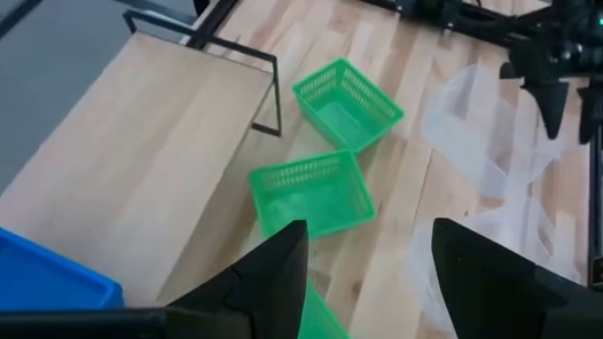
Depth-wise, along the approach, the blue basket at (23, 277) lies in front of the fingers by 17.7 cm.
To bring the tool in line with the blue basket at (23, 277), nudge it left.
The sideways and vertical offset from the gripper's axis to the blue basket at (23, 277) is 28.8 cm left and 14.4 cm down.
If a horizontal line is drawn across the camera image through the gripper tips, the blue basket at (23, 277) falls below it.
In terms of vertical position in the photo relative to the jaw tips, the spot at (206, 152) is further up.
